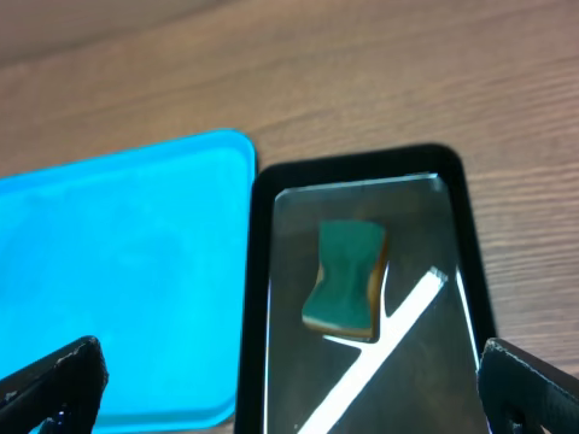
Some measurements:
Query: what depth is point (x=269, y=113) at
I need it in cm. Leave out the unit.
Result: 46.7
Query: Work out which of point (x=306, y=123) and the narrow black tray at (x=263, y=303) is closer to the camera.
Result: narrow black tray at (x=263, y=303)
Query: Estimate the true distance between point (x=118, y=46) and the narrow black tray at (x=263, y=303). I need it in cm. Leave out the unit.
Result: 51.1
